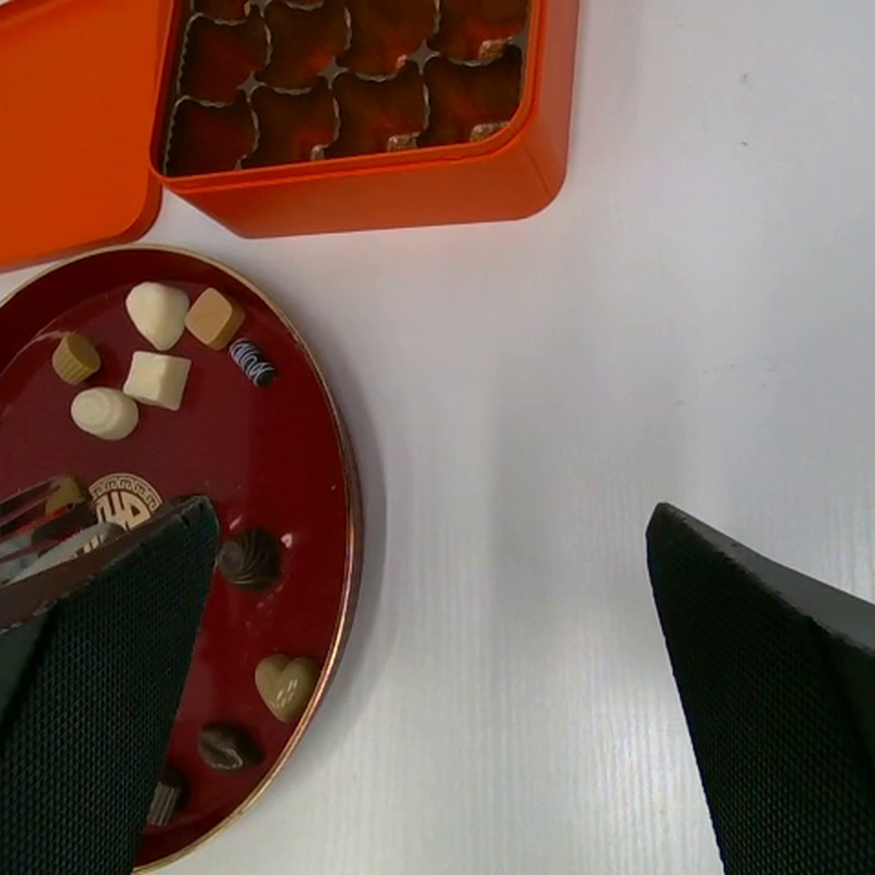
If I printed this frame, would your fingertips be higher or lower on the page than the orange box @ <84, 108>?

Lower.

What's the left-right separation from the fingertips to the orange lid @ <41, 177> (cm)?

24.7 centimetres left.

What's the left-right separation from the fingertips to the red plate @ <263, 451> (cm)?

8.3 centimetres left.

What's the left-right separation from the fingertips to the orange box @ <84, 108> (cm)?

21.8 centimetres left.

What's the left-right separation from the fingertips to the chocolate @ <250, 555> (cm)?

8.3 centimetres left.

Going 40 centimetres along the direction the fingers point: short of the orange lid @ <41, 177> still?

No.

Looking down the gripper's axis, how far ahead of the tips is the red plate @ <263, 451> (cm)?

~13.1 centimetres.

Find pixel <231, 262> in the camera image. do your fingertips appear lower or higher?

Lower.

